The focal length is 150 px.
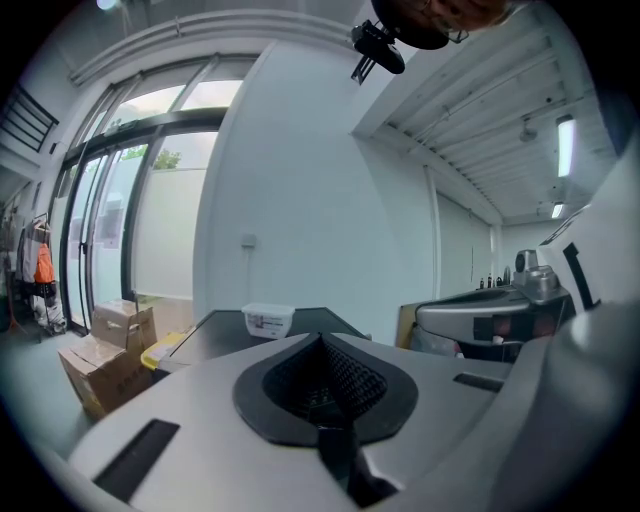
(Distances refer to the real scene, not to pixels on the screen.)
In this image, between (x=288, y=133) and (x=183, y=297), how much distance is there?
5.642ft

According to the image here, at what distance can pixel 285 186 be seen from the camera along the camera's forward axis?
105.8 centimetres

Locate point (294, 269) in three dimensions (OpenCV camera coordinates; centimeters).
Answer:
(-17.3, 8.2, 106.5)

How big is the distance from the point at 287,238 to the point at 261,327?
0.714 m

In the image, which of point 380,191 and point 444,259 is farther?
point 444,259

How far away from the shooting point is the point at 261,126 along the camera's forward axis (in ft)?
3.288

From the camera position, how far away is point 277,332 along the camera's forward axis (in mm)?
438

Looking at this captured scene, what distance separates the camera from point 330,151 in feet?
3.843

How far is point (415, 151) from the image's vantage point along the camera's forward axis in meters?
1.412

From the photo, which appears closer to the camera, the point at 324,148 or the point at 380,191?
the point at 324,148

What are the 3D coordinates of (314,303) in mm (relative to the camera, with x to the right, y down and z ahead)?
(-32, 341, 1101)

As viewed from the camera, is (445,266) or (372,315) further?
(445,266)

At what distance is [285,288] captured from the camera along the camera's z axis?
1.043 meters

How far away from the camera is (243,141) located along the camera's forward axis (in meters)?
0.963

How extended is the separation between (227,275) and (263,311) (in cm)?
65.8

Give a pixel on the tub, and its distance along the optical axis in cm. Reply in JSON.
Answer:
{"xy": [267, 318], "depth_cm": 43.9}

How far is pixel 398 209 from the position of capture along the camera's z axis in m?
1.365

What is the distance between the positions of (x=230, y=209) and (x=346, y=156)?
42.70 inches
